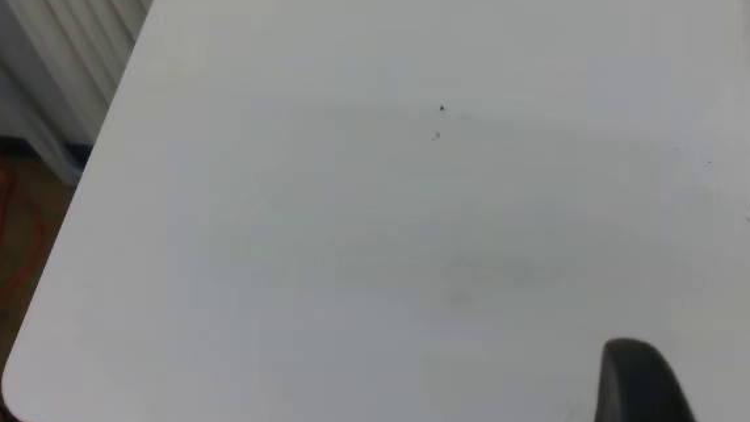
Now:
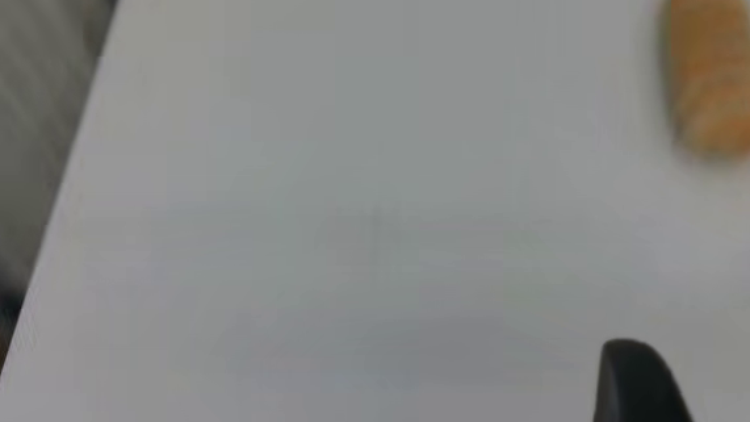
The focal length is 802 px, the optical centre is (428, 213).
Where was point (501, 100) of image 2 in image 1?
[596, 8]
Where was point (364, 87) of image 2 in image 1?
out of view
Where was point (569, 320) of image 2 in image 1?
[637, 240]
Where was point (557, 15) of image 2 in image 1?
out of view
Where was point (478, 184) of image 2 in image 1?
[561, 93]
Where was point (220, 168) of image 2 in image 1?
[301, 46]
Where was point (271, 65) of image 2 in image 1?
out of view
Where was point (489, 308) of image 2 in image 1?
[556, 218]
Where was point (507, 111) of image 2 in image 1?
[601, 20]
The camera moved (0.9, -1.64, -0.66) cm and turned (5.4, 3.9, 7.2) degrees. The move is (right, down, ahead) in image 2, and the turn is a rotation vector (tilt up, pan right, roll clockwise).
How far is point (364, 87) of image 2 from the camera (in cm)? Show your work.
Match in image 1: out of view, so can't triangulate
Depth by eye ≈ 57.6 cm
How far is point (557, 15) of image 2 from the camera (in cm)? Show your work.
Match in image 1: out of view, so can't triangulate
Depth by eye ≈ 60.3 cm
